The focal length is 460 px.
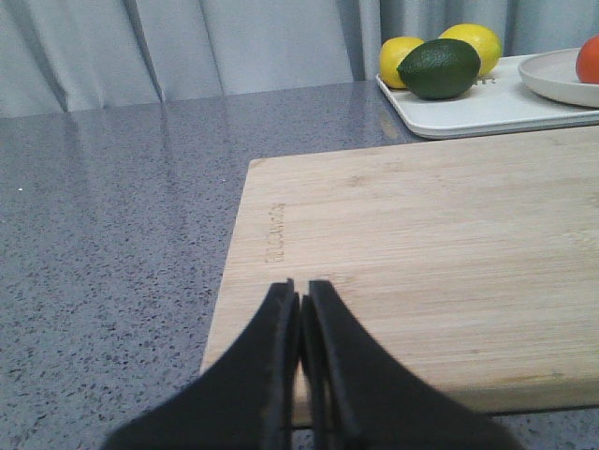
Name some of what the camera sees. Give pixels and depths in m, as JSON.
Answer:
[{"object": "cutting board", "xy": [422, 263], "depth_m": 0.221}]

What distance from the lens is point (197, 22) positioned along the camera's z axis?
0.591m

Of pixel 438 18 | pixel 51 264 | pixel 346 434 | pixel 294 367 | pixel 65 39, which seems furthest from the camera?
pixel 438 18

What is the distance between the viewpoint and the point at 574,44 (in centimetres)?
63.3

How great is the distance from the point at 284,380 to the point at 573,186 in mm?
265

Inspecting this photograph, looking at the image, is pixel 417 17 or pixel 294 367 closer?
pixel 294 367

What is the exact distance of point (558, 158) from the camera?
0.312 m

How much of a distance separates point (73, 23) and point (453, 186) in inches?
20.48

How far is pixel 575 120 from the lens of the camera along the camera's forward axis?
0.394 meters

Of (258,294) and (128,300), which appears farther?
(128,300)

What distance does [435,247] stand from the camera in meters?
0.232

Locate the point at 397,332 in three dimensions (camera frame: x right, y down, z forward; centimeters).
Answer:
(3.8, 5.0, 18.2)

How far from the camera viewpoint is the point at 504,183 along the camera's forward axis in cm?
28.8

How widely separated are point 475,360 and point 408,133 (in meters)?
0.294

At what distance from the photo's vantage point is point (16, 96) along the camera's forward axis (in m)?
0.621

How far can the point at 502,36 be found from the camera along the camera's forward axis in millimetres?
631

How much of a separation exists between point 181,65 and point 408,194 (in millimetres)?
433

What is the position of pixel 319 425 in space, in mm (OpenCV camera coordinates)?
(4, 40, 85)
